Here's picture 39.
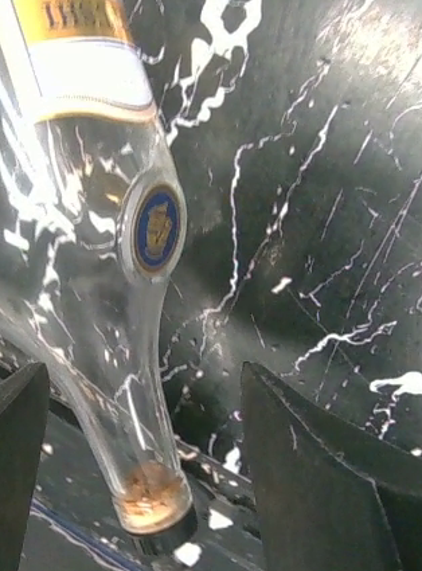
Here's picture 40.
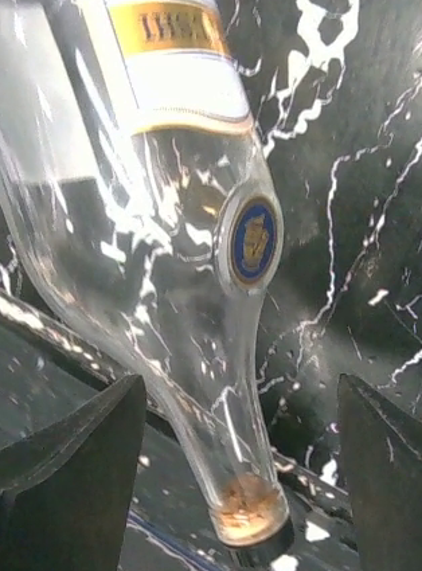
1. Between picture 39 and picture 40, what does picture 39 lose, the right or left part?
left
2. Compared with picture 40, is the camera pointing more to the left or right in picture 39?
right
